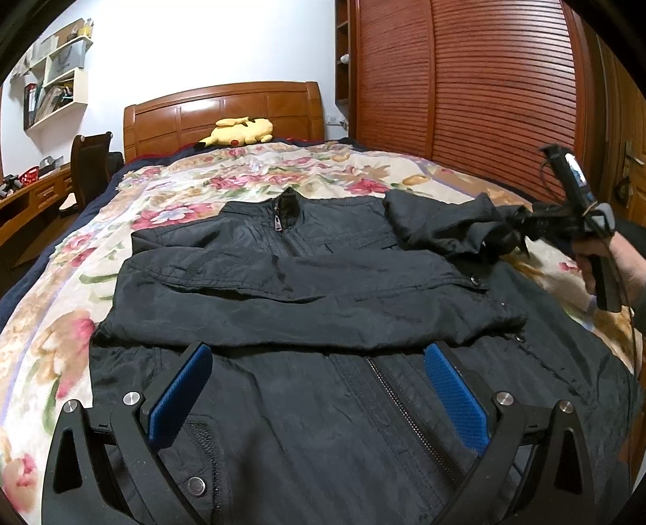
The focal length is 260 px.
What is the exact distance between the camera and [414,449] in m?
0.12

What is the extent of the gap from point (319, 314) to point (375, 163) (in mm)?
834

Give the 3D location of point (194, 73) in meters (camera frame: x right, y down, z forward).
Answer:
(-0.881, -1.330, 1.277)

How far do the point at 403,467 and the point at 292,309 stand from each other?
167mm

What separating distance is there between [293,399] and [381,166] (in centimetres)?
86.7

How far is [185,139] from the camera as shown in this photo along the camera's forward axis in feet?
4.61

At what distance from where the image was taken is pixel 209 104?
4.589ft

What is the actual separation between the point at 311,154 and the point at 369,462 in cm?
132.8

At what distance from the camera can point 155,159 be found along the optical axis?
1.26 meters

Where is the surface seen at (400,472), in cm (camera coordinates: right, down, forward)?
(4.7, 12.3, 11.1)

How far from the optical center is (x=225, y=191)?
2.337ft

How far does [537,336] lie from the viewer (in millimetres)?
198

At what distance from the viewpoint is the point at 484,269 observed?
0.29 meters

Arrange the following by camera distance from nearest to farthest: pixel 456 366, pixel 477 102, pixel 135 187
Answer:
pixel 456 366 < pixel 477 102 < pixel 135 187

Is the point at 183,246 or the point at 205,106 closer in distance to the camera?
the point at 183,246

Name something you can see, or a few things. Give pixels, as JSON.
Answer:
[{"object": "floral bed", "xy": [54, 339]}]

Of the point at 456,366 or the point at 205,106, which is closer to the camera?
the point at 456,366

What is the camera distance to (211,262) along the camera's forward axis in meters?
0.30
